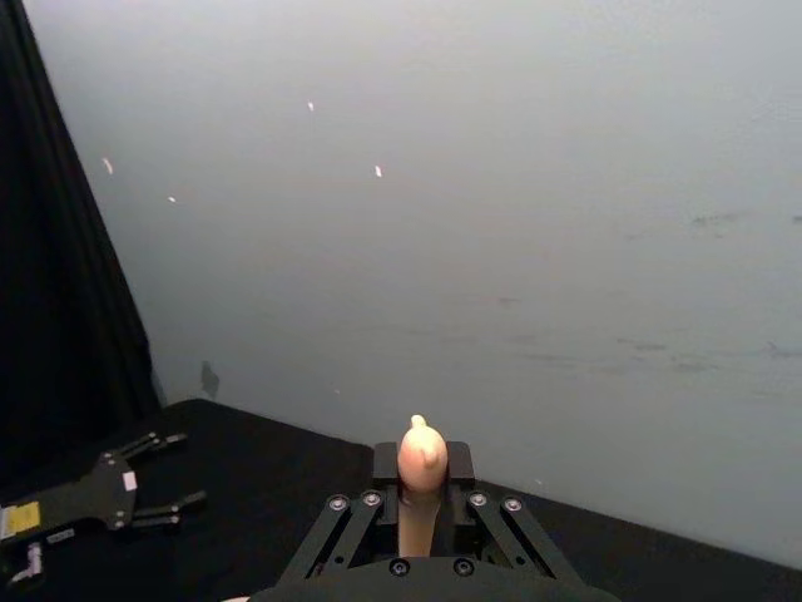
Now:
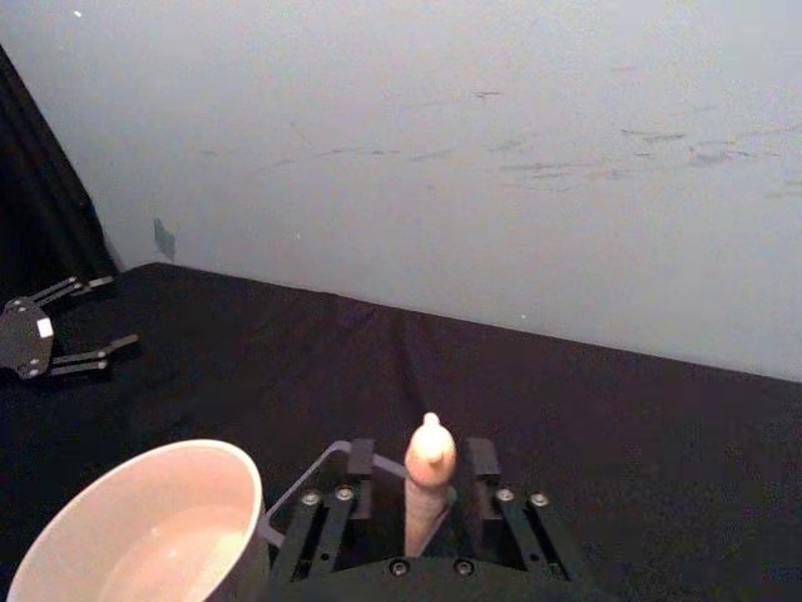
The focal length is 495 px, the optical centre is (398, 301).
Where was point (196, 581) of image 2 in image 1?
out of view
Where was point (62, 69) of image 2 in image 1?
[147, 236]
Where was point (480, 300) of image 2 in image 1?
[501, 464]
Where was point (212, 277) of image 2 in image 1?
[252, 420]
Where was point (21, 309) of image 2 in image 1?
[111, 461]
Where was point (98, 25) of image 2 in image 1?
[186, 210]
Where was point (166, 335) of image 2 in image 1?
[209, 478]
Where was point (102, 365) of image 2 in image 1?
[175, 519]
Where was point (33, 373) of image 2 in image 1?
[118, 524]
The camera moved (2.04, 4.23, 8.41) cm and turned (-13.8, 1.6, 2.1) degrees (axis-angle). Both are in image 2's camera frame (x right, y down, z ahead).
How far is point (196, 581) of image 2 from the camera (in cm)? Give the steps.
Same point in image 1: out of view, so can't triangulate
Estimated depth ≈ 29.4 cm
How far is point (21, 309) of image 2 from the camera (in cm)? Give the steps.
Same point in image 1: (111, 461)
Lens distortion: small
Corrected for the turn = (111, 461) rotated by (13.8, -1.6, -2.1) degrees = (111, 348)
Parallax in x = 111 − 21 = 90 px
Pixels from centre = 111 − 398 = -287 px
Depth = (focal length × move right − pixels from centre × move ahead) / parallax = (495 × 2.04 − (-287) × 8.41) / 90 = (1009.8 − (-2413.67)) / 90 = 3423.47 / 90 = 38.0 cm
